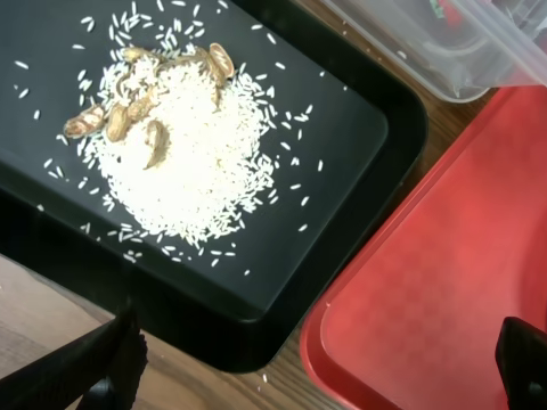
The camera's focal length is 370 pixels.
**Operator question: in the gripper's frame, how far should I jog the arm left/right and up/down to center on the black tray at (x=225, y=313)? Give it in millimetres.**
63 millimetres left and 99 millimetres down

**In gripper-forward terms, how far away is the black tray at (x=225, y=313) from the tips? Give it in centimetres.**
11.7 centimetres

